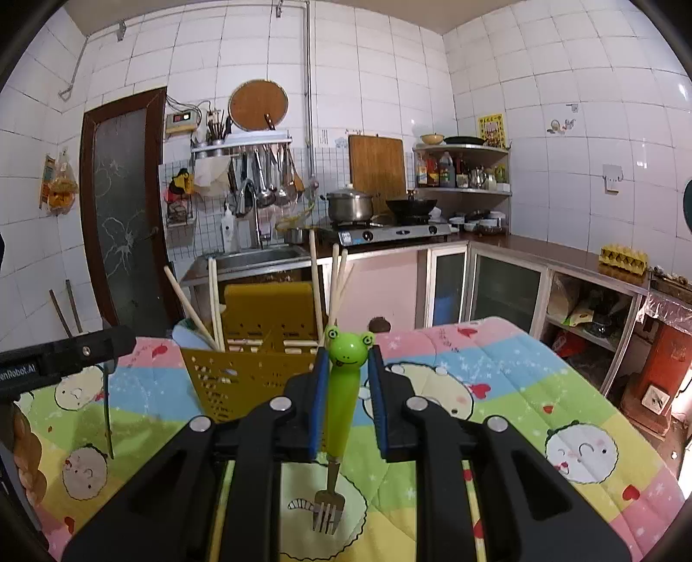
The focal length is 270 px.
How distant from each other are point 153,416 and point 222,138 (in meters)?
1.478

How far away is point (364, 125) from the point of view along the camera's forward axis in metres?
1.620

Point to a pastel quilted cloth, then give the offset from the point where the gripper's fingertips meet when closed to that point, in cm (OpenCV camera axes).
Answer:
(498, 389), offset (20.0, 10.4, 16.5)

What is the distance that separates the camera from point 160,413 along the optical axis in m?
0.271

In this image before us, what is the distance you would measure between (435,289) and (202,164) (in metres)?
1.469

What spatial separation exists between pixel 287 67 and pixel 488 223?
5.673ft

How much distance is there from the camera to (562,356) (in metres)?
1.056

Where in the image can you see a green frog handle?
(344, 385)

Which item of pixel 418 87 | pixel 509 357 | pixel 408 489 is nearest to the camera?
pixel 408 489

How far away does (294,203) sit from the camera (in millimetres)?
1542

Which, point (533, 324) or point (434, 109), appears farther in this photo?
point (434, 109)

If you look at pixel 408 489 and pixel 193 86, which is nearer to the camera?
pixel 408 489

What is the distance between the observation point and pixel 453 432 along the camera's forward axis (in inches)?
2.60

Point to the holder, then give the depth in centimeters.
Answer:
(242, 376), 22.2 centimeters

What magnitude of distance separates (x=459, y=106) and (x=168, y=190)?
232.4cm

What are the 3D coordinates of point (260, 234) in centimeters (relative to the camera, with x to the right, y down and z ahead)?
(-49.6, -28.1, 145.6)

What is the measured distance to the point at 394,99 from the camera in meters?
1.644

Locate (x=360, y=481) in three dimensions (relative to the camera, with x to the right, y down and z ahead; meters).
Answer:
(0.013, 0.190, 0.204)

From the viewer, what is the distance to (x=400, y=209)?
148.8cm

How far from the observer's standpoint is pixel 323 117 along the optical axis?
1.491m
